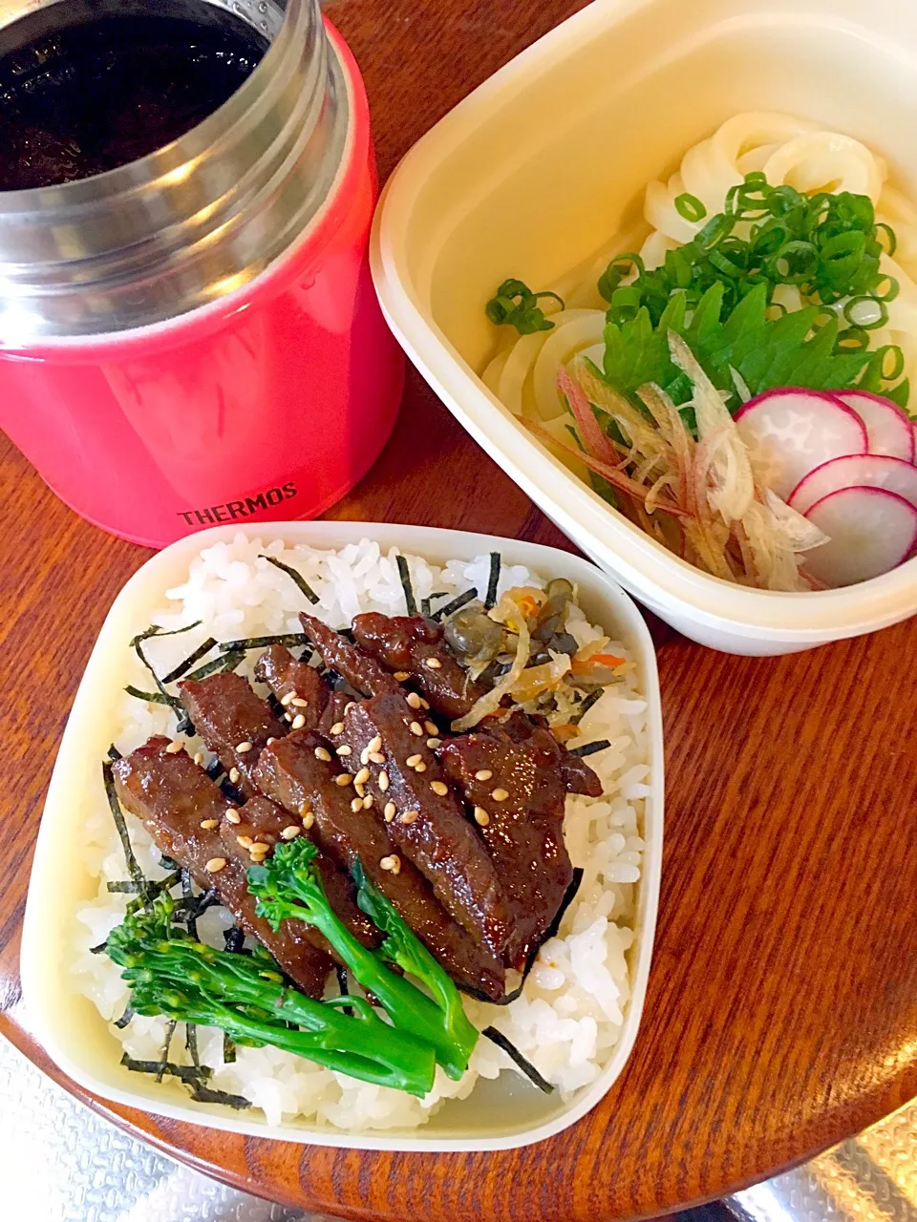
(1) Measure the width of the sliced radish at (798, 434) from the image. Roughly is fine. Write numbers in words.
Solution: three centimetres
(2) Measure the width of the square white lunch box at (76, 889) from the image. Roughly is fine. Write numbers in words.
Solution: fourteen centimetres
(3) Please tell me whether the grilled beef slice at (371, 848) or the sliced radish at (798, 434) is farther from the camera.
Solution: the sliced radish
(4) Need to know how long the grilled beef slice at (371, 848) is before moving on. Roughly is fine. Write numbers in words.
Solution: seven centimetres
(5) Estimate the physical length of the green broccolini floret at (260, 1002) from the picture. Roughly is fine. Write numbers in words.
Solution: seven centimetres
